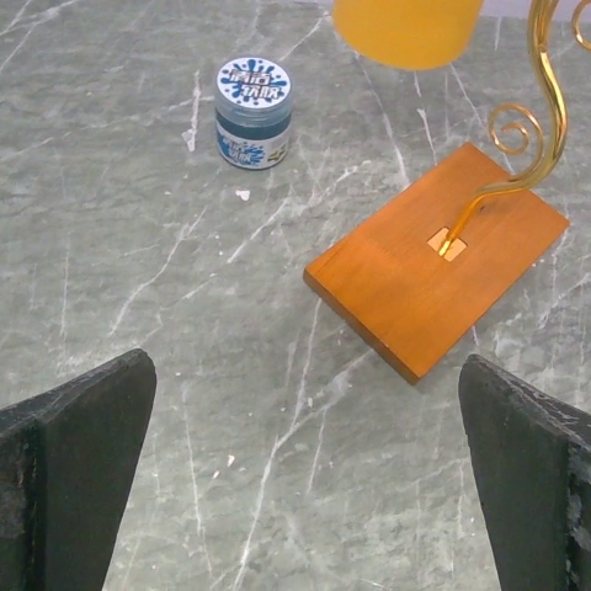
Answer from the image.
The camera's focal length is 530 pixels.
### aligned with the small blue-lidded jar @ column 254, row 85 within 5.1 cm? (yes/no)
no

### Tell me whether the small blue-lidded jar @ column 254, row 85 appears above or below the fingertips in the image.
above

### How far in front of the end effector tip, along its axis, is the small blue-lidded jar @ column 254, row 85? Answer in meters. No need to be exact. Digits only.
0.32

